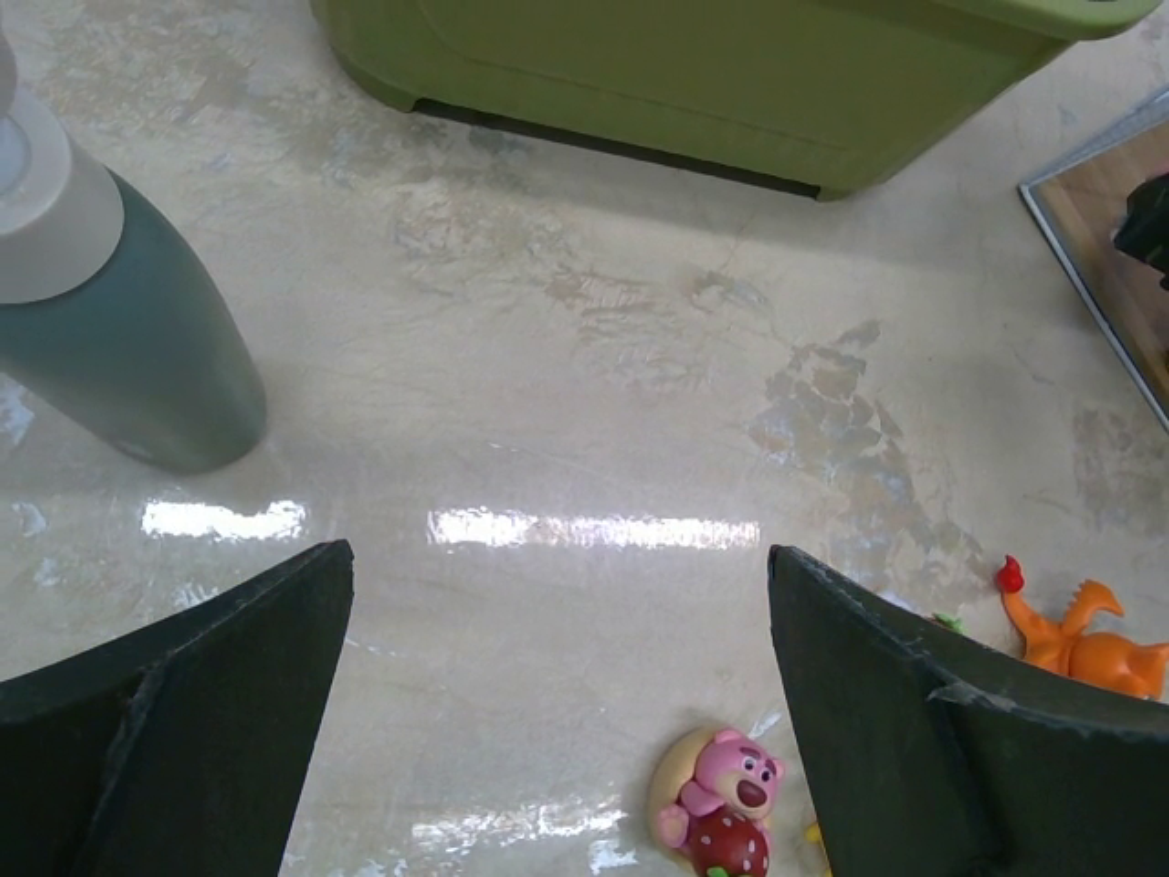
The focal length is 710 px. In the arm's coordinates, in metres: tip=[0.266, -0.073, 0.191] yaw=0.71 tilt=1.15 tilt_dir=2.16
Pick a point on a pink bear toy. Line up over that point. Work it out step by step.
Pink bear toy: at (737, 777)
Where the gripper would land: (464, 611)
Offset right in the image ≈ 0.111 m
Offset up in the image ≈ -0.067 m
Image right, in the arm's axes = (cos(yaw), sin(yaw)) = (cos(0.71), sin(0.71)) = (0.758, 0.652)
Image up, in the arm's axes = (-sin(yaw), cos(yaw)) = (-0.652, 0.758)
Move = offset right · image right + offset up · image up = 0.111 · (0.758, 0.652) + (-0.067) · (-0.652, 0.758) = (0.128, 0.022) m
Goal = tip + move = (0.266, -0.073) + (0.128, 0.022) = (0.394, -0.051) m
Distance to move = √(0.128² + 0.022²) = 0.130 m
Lined up before the move (within 0.02 m)? 0.130 ≥ 0.02, so no
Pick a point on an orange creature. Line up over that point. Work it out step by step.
Orange creature: at (1109, 662)
Where the gripper would land: (464, 611)
Offset right in the image ≈ 0.311 m
Offset up in the image ≈ -0.022 m
Image right, in the arm's axes = (cos(yaw), sin(yaw)) = (cos(0.71), sin(0.71)) = (0.758, 0.652)
Image up, in the arm's axes = (-sin(yaw), cos(yaw)) = (-0.652, 0.758)
Move = offset right · image right + offset up · image up = 0.311 · (0.758, 0.652) + (-0.022) · (-0.652, 0.758) = (0.250, 0.186) m
Goal = tip + move = (0.266, -0.073) + (0.250, 0.186) = (0.516, 0.113) m
Distance to move = √(0.250² + 0.186²) = 0.312 m
Lined up before the move (within 0.02 m)? 0.312 ≥ 0.02, so no
